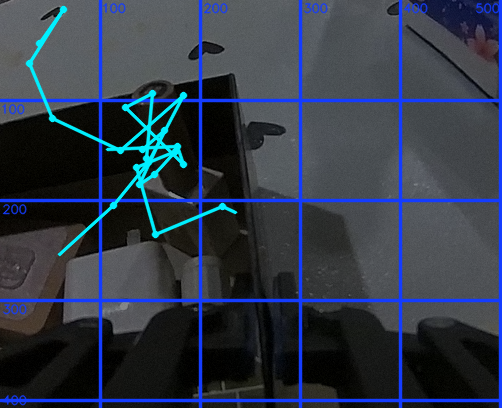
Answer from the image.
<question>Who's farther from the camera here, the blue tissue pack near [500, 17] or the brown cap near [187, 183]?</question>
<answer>The blue tissue pack</answer>
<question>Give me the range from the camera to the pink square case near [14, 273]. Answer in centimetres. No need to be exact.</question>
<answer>23 centimeters</answer>
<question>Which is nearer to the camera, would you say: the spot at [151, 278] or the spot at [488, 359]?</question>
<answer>The spot at [488, 359]</answer>
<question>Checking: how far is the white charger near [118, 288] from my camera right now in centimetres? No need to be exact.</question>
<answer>20 centimeters</answer>
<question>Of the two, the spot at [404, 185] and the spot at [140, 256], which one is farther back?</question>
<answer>The spot at [404, 185]</answer>
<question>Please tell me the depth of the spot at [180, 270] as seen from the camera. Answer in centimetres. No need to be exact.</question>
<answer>23 centimeters</answer>
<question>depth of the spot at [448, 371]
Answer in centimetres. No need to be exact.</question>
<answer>7 centimeters</answer>
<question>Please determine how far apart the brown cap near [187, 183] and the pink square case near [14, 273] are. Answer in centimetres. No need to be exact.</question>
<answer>10 centimeters</answer>
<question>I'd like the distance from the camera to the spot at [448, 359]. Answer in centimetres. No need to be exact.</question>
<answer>7 centimeters</answer>
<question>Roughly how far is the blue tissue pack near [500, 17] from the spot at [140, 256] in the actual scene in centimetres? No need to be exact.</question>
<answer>22 centimeters</answer>
